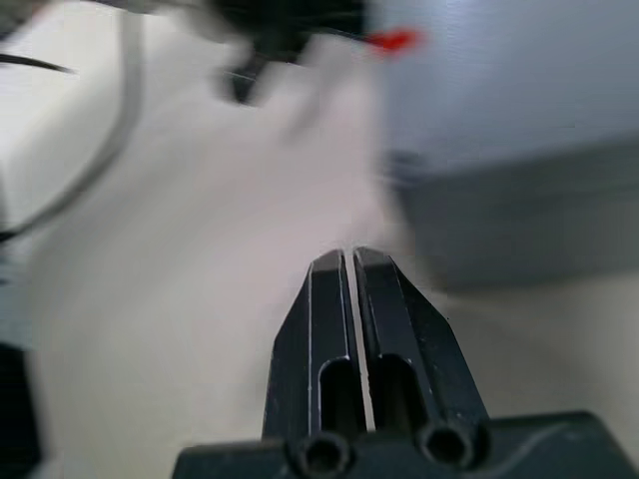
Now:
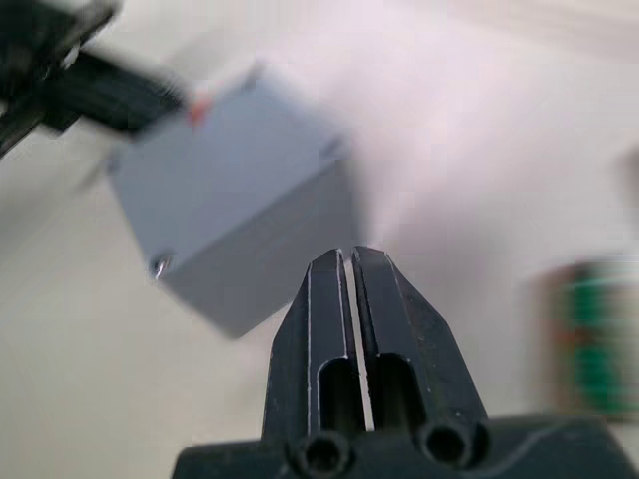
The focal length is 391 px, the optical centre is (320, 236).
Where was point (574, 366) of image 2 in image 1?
out of view
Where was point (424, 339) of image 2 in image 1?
on the gripper
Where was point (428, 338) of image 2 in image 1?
on the gripper
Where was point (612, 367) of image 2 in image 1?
out of view
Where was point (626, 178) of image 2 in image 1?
out of view
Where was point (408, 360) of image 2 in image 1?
on the gripper
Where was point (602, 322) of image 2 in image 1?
out of view
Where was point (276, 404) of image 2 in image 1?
on the gripper
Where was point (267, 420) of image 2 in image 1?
on the gripper
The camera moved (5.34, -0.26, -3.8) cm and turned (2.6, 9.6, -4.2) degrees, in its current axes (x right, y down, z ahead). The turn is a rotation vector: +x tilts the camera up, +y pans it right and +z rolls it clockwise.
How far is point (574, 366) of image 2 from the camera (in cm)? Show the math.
Match in image 1: out of view, so can't triangulate
Depth ≈ 12.5 cm
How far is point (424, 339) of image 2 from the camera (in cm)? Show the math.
Match in image 1: it moves with the camera, so can't triangulate
Depth ≈ 6.7 cm
